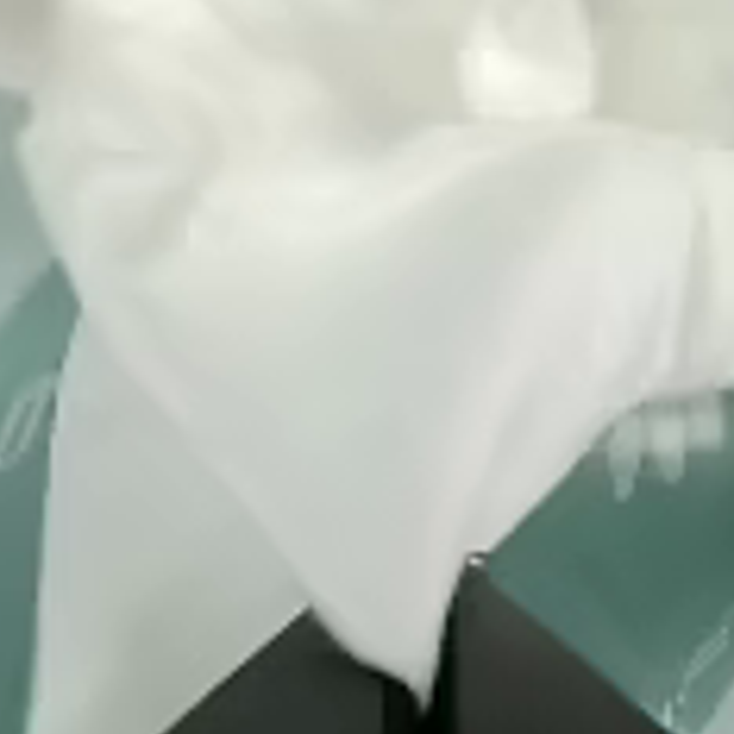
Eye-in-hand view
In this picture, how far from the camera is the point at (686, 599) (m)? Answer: Seen from the camera, the point at (686, 599) lies at a depth of 0.465 metres.
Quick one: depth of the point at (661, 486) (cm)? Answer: The point at (661, 486) has a depth from the camera of 44.9 centimetres.
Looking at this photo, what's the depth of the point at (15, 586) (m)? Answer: The point at (15, 586) appears at a camera distance of 0.331 metres.
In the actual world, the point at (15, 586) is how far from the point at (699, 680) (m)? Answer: A string stretched from the point at (15, 586) to the point at (699, 680) would measure 0.239 metres.
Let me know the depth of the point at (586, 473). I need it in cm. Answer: Along the camera's viewing axis, the point at (586, 473) is 42.9 centimetres out.
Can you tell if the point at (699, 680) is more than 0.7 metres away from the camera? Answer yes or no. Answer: No.
